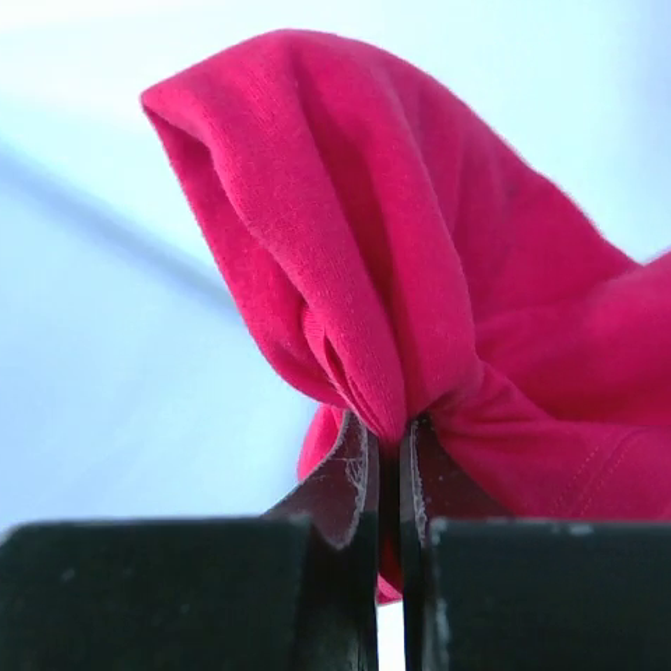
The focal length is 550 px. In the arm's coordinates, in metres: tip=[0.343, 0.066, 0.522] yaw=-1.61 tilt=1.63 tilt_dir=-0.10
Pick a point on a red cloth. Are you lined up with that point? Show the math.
Red cloth: pixel (434, 295)
Spot straight below the gripper: (394, 413)
Error right in the image ≈ 0.035 m
Error up in the image ≈ 0.003 m
Image right, in the arm's axes = (cos(yaw), sin(yaw)) = (cos(-1.61), sin(-1.61)) = (-0.039, -0.999)
Image up, in the arm's axes = (-sin(yaw), cos(yaw)) = (0.999, -0.039)
Move = error right · image right + error up · image up = 0.035 · (-0.039, -0.999) + 0.003 · (0.999, -0.039) = (0.002, -0.035) m
New position = tip + move = (0.343, 0.066) + (0.002, -0.035) = (0.345, 0.031) m
Length of the move = √(0.002² + (-0.035)²) = 0.035 m
Lined up (within 0.02 m)? 0.035 ≥ 0.02, so no
